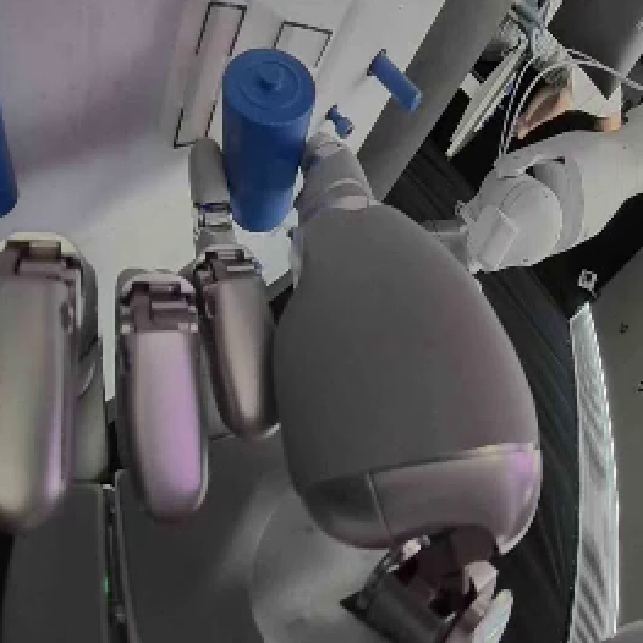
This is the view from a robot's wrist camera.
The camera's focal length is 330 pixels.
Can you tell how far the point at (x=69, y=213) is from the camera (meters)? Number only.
0.110
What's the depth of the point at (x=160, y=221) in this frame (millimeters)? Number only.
166
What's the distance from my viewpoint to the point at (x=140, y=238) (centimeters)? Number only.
16.3
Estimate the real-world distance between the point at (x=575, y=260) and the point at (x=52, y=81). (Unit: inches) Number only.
132.5
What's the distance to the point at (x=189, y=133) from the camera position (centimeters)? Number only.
12.2
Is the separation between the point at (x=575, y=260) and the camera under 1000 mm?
no
